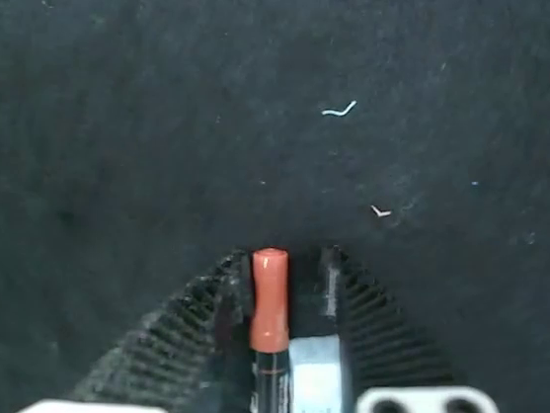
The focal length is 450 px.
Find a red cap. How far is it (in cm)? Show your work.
Location: (270, 307)
Endpoints: (269, 248), (269, 353)
Apparent size = 353 − 248 = 105 px
True size ≈ 2.7 cm
Depth = focal length × true size ÷ apparent size = 450 × 2.7 ÷ 105 = 11.6 cm
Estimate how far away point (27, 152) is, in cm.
11.6
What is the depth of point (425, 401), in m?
0.08
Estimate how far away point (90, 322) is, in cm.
12.3
